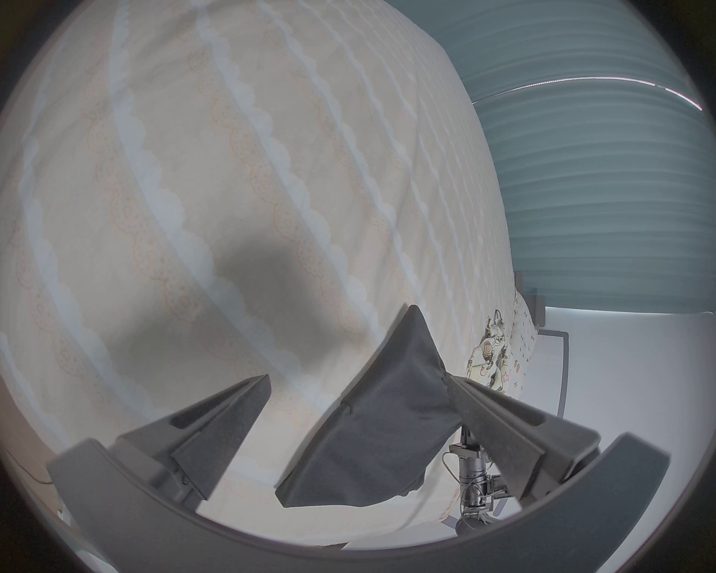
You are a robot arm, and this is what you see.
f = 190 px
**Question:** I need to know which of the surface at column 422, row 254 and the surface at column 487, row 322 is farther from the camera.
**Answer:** The surface at column 487, row 322.

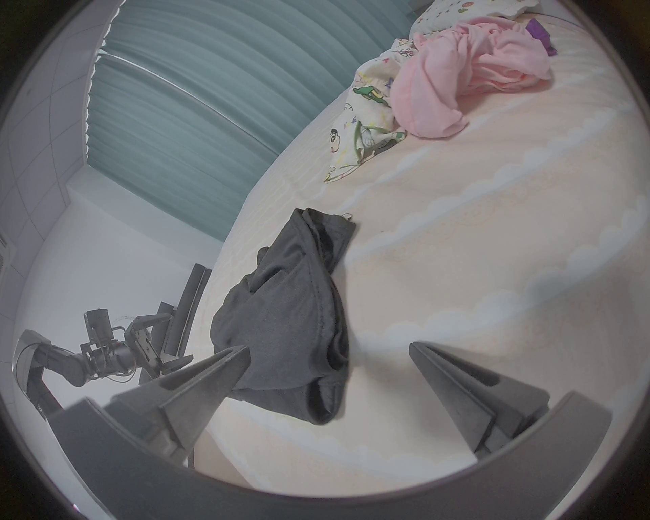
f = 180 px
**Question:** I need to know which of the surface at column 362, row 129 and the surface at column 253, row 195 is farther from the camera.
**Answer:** The surface at column 253, row 195.

